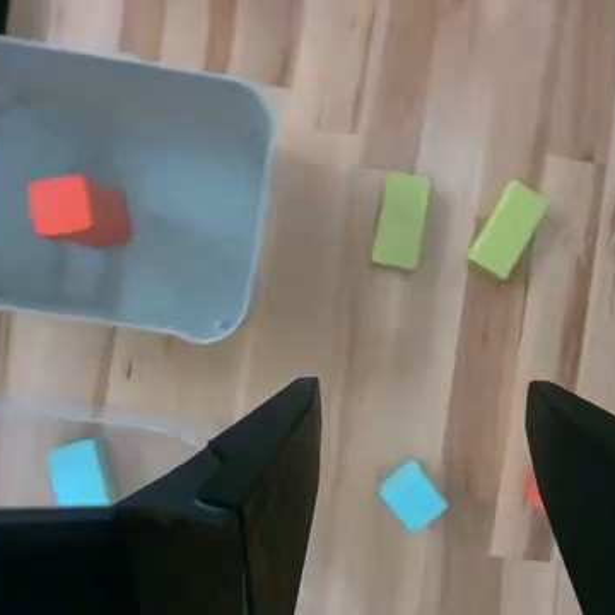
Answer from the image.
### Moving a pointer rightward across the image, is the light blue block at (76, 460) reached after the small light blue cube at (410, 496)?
No.

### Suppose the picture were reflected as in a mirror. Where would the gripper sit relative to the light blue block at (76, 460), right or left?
Left.

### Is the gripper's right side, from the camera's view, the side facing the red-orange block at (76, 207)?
No.

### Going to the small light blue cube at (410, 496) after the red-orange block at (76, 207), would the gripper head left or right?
Right.

